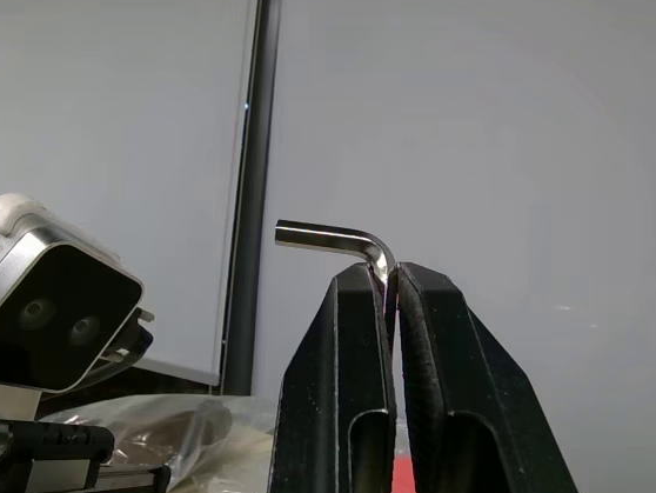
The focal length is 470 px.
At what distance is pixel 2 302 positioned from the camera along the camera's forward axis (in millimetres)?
111

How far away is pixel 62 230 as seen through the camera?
12.2 centimetres

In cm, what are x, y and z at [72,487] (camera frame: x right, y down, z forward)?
(-6.8, 6.4, 11.9)

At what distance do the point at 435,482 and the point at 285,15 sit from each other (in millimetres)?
887

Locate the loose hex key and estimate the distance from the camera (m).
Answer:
(337,239), 0.109 m

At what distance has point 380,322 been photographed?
2.90 inches

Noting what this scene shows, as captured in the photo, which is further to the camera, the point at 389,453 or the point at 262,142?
the point at 262,142

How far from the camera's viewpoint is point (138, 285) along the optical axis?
0.143 meters

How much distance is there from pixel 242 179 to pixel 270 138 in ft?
0.294

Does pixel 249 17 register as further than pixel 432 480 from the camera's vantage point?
Yes

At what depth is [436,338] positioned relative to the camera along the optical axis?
0.070 meters

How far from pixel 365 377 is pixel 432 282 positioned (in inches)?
1.06

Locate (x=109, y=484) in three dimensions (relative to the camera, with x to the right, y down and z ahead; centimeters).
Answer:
(-6.8, 7.4, 14.0)

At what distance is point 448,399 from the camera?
62 mm

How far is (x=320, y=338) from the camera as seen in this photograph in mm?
72

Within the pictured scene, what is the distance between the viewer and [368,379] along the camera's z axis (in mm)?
64

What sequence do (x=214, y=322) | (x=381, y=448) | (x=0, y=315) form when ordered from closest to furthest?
(x=381, y=448) < (x=0, y=315) < (x=214, y=322)
